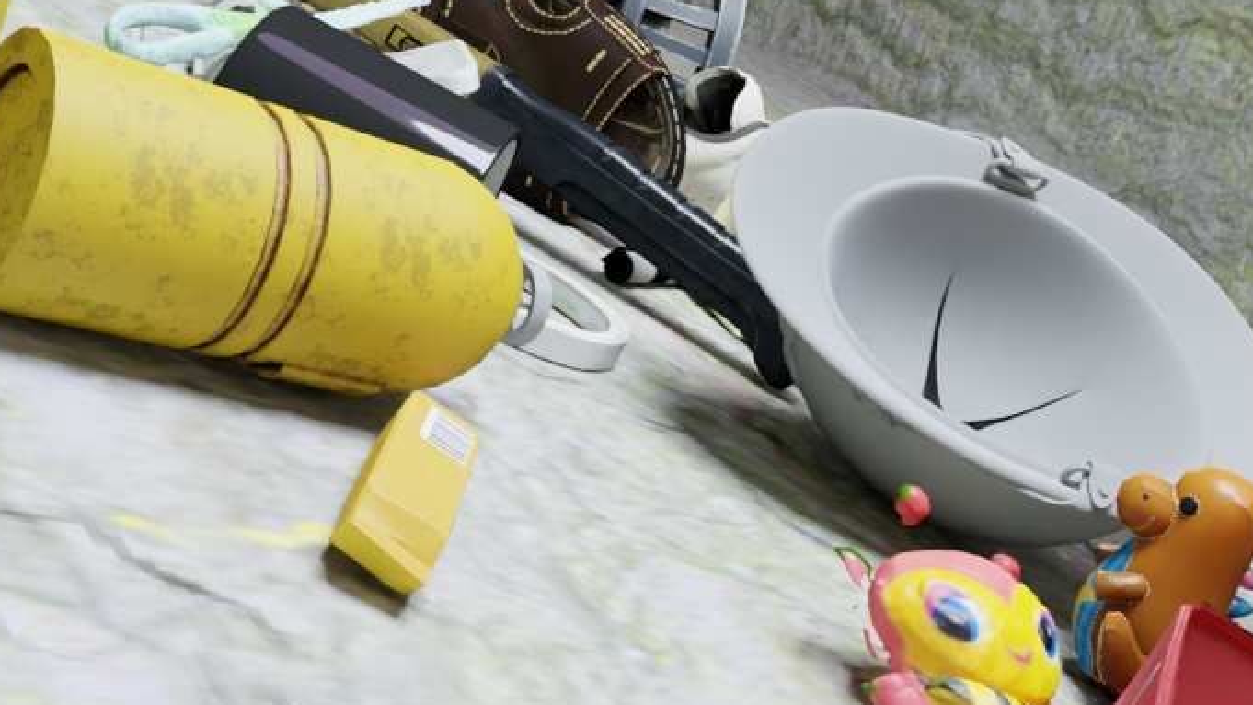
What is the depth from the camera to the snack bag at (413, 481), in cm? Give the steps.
Opposite edges: (450, 411), (369, 573)
True span parallel to the image plane ≈ 4.5 cm
Apparent span = √((450 − 369)² + (573 − 411)²) = 181 px
Focal length ≈ 1690 px
Depth = focal length × true span / apparent span = 1690 × 4.5 / 181 = 42.0 cm
